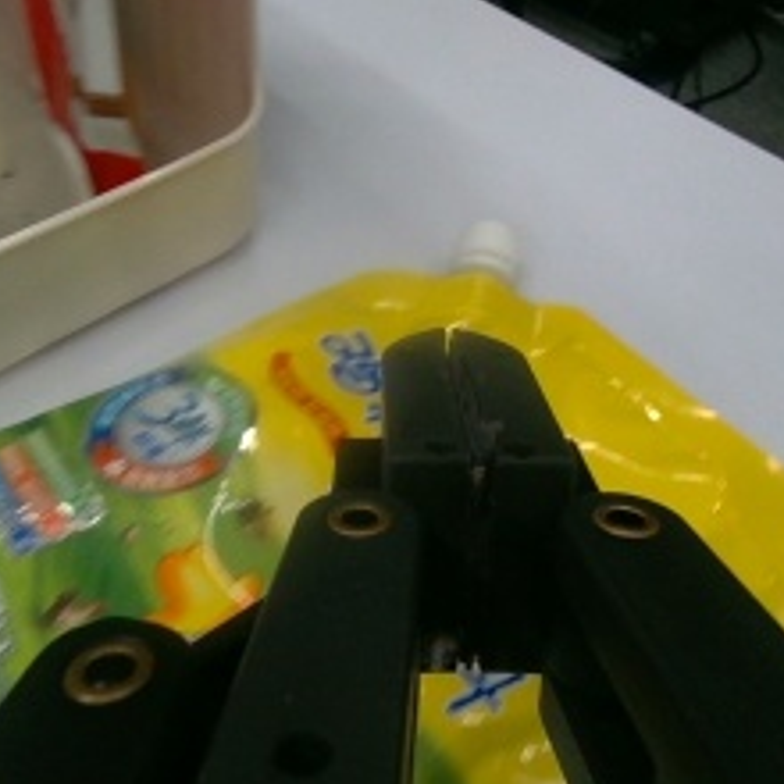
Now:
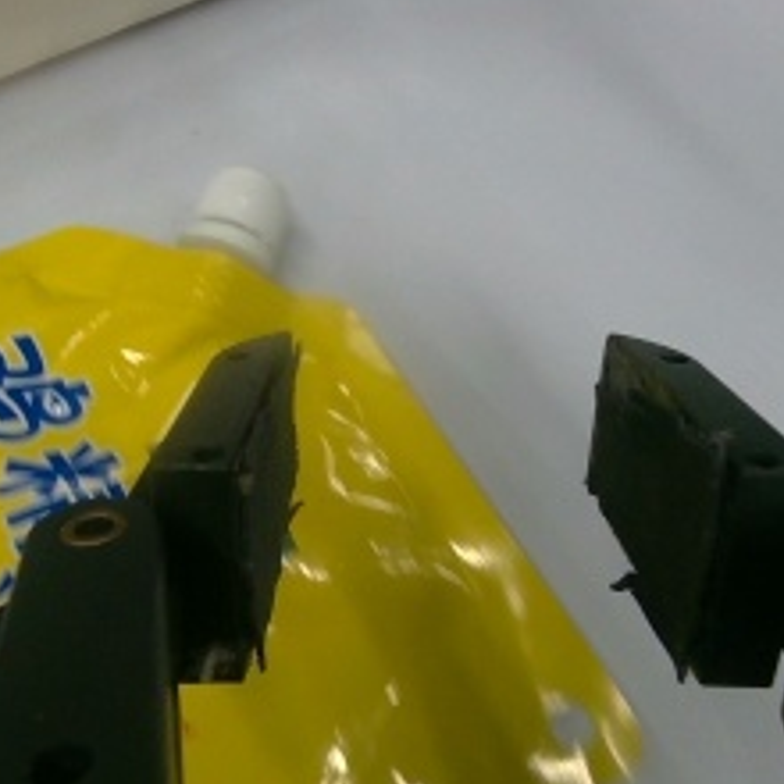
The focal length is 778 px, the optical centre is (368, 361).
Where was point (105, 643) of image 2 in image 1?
on the gripper
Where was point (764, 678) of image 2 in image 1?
on the gripper
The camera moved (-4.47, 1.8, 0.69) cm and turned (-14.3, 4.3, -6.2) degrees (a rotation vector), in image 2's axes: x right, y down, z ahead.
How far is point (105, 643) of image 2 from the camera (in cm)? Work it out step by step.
Same point in image 1: it moves with the camera, so can't triangulate
Estimated depth: about 5.7 cm
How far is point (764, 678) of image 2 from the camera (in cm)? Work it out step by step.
Same point in image 1: it moves with the camera, so can't triangulate
Estimated depth: about 7.5 cm
